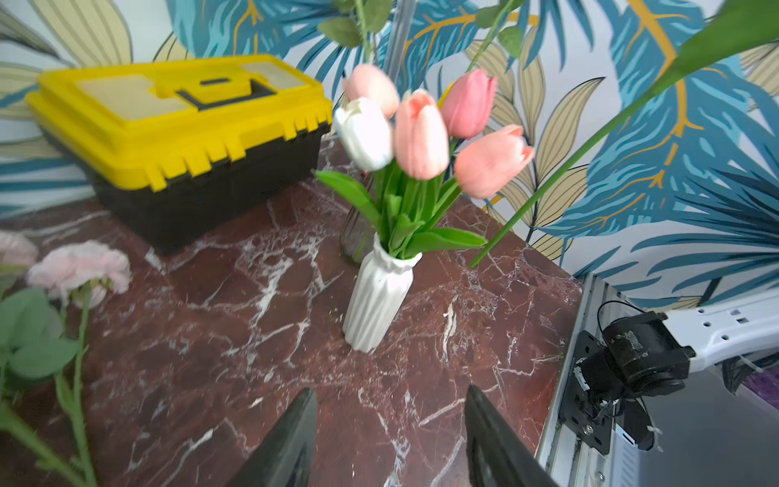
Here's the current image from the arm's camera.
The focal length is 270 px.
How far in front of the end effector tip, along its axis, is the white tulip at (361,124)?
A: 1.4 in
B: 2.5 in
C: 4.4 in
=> C: 4.4 in
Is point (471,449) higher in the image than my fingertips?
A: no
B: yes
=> A: no
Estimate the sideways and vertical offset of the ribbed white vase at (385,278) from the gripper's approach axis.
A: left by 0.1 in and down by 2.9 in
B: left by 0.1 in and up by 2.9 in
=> A: left by 0.1 in and down by 2.9 in
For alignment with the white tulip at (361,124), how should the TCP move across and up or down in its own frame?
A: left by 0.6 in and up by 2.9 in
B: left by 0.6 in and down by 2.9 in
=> A: left by 0.6 in and up by 2.9 in
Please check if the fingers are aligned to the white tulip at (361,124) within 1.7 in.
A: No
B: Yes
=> A: No
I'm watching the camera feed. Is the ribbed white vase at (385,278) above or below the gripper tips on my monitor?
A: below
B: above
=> B: above
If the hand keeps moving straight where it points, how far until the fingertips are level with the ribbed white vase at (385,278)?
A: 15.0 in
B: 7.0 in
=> B: 7.0 in
